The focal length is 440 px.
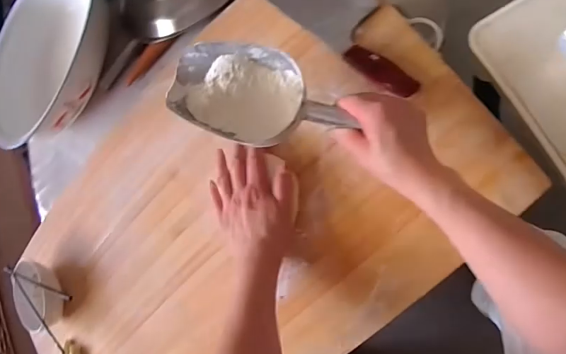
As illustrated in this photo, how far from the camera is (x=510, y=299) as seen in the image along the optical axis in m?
0.325

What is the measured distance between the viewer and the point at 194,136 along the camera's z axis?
0.640 meters

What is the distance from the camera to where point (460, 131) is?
46.0cm

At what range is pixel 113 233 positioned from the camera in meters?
0.682

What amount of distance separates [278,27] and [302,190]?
23.2cm

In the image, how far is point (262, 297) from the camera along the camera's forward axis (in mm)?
461

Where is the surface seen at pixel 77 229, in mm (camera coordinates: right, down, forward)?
(-383, 97, 722)

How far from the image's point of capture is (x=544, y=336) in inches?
11.66

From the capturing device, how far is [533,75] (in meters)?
0.462

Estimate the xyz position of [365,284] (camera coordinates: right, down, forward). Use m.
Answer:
(0.090, 0.125, 0.492)

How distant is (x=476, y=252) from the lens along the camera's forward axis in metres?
0.347

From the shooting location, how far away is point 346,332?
0.494 metres

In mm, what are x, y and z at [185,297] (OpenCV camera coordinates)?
(-150, 168, 600)
